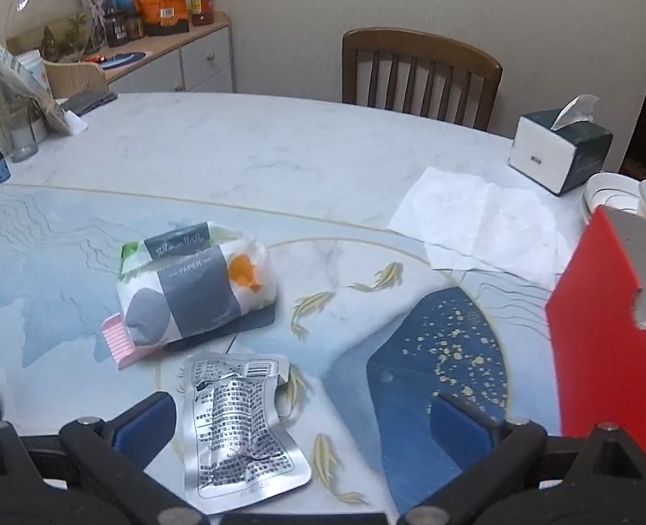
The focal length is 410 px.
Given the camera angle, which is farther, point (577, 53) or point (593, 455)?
point (577, 53)

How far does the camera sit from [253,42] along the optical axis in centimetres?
116.1

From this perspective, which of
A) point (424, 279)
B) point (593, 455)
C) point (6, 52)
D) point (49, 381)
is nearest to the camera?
point (593, 455)

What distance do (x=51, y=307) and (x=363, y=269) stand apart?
0.266m

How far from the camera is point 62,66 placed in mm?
660

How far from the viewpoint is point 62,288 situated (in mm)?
314

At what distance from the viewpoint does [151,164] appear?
0.470 meters

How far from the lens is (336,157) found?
484 mm

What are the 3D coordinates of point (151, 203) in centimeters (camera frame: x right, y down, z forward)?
(-17.6, -6.3, 40.7)

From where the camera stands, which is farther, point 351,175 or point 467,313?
point 351,175

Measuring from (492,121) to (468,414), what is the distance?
123.6 cm

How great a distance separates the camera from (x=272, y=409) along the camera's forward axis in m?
0.221

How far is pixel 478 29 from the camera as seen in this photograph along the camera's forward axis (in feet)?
3.219

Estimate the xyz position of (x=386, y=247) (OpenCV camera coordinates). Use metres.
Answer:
(0.055, -0.013, 0.364)

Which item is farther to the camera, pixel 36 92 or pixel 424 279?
pixel 36 92

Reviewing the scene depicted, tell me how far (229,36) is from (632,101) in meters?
1.242

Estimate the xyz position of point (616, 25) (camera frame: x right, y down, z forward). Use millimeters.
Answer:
(829, -688, 822)

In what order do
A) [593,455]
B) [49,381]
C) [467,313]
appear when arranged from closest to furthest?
[593,455] → [49,381] → [467,313]

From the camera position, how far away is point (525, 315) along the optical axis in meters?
0.312

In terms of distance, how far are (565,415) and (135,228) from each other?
1.307 feet

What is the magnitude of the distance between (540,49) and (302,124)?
2.846 feet

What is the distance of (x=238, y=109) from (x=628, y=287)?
0.557 meters

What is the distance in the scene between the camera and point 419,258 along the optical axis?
0.357m
